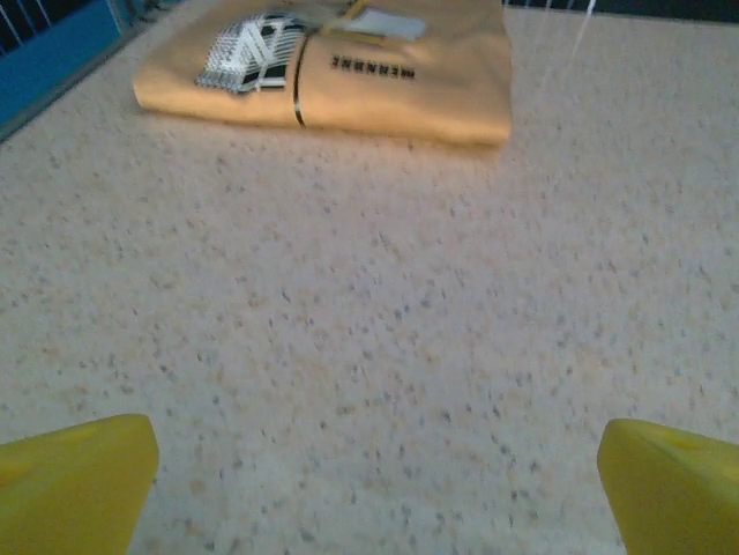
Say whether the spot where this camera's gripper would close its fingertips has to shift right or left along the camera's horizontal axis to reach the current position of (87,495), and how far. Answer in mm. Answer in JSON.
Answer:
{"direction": "left", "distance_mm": 49}

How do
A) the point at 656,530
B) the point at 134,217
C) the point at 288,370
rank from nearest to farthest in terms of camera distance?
the point at 656,530 < the point at 288,370 < the point at 134,217

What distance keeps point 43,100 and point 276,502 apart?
36.6 cm

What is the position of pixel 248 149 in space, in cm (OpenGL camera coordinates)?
(-6.7, 7.0, -24.7)

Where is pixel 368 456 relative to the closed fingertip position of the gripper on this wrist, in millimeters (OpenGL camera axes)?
(-1, -22, -47)

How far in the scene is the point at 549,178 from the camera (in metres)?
0.236

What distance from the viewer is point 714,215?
0.220m

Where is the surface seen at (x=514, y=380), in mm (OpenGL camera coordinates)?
(51, -37, -158)

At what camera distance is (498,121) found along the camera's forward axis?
23.2cm

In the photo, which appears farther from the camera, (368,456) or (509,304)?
(509,304)

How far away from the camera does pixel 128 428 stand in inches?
3.39

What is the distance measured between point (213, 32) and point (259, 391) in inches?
9.21

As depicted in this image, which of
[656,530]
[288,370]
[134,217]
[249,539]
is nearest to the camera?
[656,530]

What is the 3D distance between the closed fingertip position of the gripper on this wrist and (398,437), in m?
0.054

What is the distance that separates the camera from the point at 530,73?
1.045ft

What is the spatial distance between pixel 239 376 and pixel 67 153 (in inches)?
7.00

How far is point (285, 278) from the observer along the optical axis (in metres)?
0.187

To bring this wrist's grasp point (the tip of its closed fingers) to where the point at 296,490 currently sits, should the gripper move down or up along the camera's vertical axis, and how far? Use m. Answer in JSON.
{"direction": "down", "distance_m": 0.029}

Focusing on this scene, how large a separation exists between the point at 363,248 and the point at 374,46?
122mm

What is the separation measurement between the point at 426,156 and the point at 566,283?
0.104 metres

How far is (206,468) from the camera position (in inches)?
5.34

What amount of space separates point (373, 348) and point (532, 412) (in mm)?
59

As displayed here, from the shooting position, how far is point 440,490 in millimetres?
133

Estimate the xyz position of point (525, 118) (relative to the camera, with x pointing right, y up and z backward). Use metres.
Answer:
(0.097, 0.098, -0.277)

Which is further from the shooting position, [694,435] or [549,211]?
[549,211]

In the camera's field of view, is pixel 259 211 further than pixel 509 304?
Yes

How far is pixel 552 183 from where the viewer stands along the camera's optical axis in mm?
234
